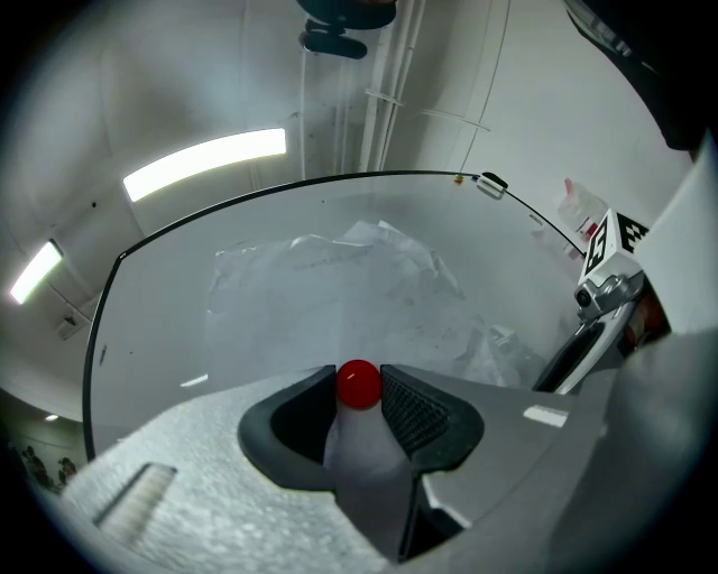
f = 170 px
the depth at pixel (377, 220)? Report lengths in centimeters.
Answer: 23.1
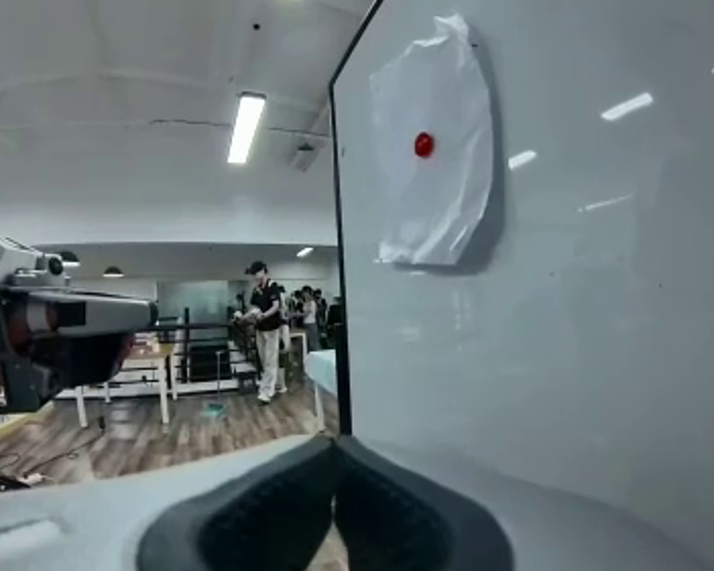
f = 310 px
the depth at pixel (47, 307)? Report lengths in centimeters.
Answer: 18.0
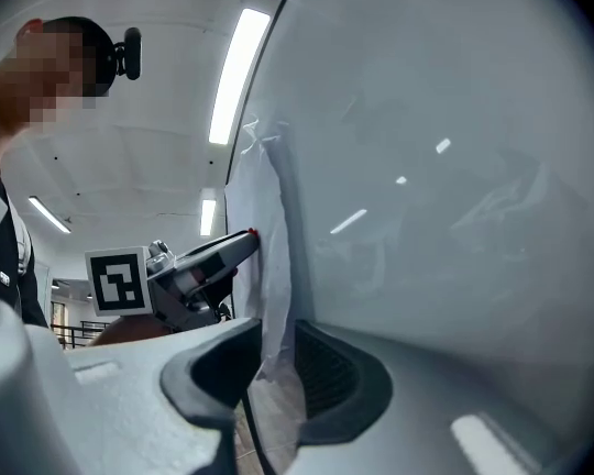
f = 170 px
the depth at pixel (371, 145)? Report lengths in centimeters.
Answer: 6.6
